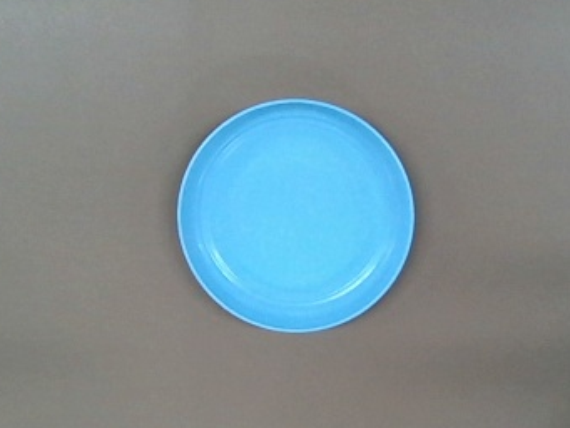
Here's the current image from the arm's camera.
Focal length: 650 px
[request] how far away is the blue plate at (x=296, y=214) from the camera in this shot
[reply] 0.567 m
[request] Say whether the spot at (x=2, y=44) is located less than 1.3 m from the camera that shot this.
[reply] yep
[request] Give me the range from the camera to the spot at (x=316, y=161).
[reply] 0.559 m
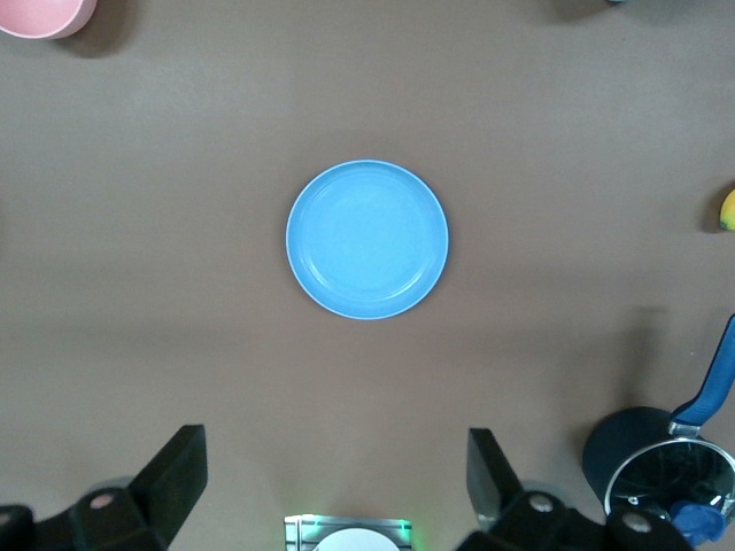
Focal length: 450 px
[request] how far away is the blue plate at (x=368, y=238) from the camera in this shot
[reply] 0.566 m
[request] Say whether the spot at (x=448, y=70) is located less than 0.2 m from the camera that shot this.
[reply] nope
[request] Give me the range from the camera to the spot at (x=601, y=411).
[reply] 0.626 m
